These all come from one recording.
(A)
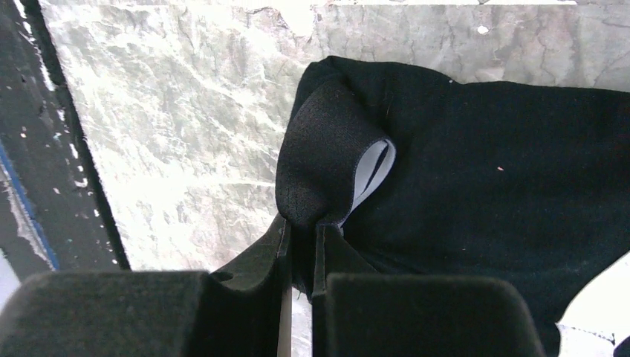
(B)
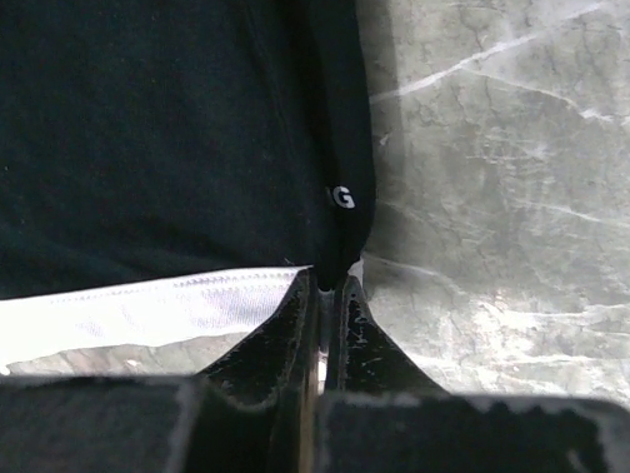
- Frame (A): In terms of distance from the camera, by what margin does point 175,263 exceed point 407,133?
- Roughly 3.2 in.
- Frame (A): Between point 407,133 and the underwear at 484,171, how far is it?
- Around 1.2 in, point to point.
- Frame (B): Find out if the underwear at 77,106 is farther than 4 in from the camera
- yes
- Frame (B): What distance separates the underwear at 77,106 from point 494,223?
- Looks like 4.8 in.
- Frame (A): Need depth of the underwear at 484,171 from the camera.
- Around 4.8 in.
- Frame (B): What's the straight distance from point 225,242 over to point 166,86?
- Approximately 1.8 in.
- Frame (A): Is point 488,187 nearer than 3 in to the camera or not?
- no
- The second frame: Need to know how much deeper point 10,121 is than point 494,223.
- I'd say 1.3 in.
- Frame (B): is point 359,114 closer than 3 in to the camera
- no
